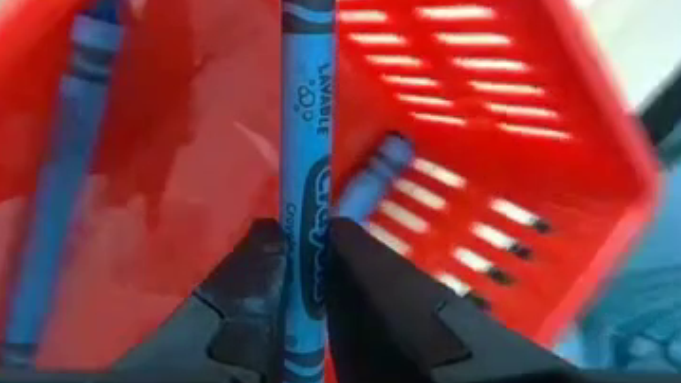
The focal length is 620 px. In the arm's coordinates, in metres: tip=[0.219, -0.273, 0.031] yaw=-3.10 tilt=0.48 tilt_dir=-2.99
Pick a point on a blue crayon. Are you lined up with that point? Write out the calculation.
Blue crayon: pixel (304, 139)
Spot straight below the gripper: (221, 184)
Offset right in the picture: about -0.006 m (as if seen from straight overhead; perspective puts the point's pixel right of the landing spot)
Offset up in the picture: about 0.023 m
Picture right, in the arm's axes = (cos(yaw), sin(yaw)) = (cos(-3.10), sin(-3.10)) = (-0.999, -0.042)
Picture up, in the arm's axes = (-sin(yaw), cos(yaw)) = (0.042, -0.999)
Move = offset right * picture right + offset up * picture up = -0.006 * (-0.999, -0.042) + 0.023 * (0.042, -0.999) = (0.007, -0.023) m
New position = tip + move = (0.219, -0.273) + (0.007, -0.023) = (0.226, -0.296) m
Distance to move = sqrt(0.007^2 + (-0.023)^2) = 0.024 m
Lined up (within 0.02 m)? 0.024 >= 0.02, so no
